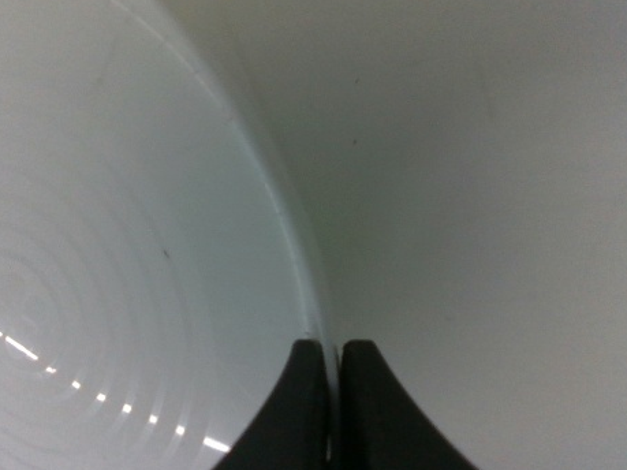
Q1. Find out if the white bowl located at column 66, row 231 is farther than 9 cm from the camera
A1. Yes

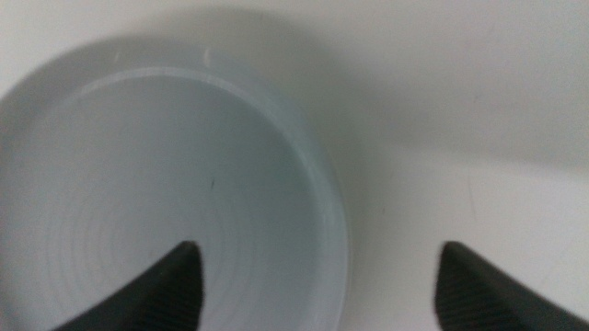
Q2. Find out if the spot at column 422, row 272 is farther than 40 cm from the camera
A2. No

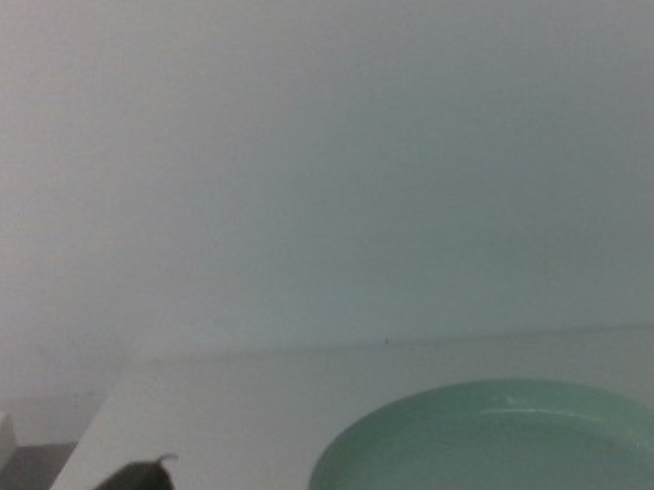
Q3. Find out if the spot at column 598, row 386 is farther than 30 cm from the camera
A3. Yes

